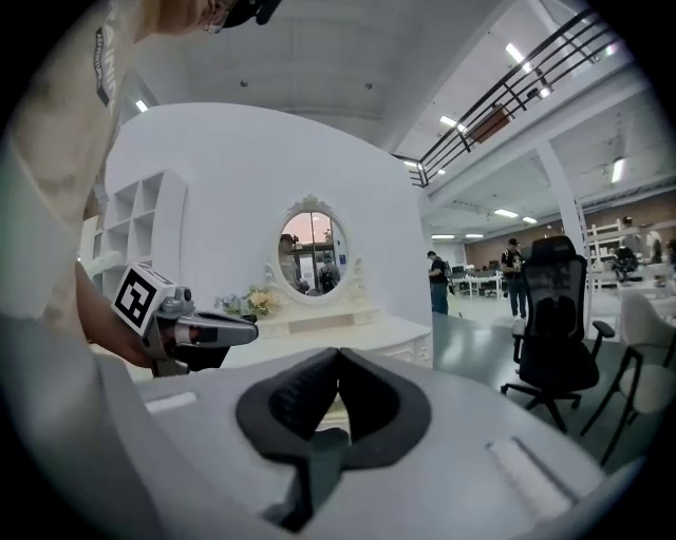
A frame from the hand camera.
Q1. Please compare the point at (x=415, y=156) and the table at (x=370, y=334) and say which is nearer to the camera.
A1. The table at (x=370, y=334) is nearer.

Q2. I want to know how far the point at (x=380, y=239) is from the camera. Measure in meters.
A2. That's 1.184m.

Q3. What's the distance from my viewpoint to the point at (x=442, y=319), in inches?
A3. Roughly 112.3in from the viewpoint.

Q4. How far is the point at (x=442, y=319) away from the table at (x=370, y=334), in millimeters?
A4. Around 2939mm.

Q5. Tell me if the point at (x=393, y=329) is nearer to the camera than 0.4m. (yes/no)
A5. no

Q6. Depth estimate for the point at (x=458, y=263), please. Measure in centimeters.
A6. Its depth is about 528.8cm.

